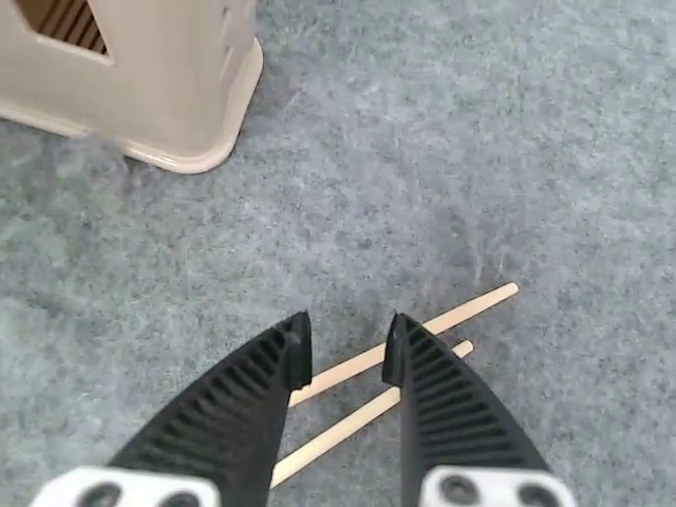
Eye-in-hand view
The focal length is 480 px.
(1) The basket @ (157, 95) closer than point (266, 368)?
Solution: No
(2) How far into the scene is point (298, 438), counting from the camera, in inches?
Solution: 6.7 inches.
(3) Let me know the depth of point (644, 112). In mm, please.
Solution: Roughly 230 millimetres from the viewpoint.
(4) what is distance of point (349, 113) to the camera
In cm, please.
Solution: It's roughly 20.5 centimetres from the lens.
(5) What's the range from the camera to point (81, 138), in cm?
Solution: Point (81, 138) sits about 18.1 centimetres away.
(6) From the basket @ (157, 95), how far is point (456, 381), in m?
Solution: They're about 0.114 metres apart.
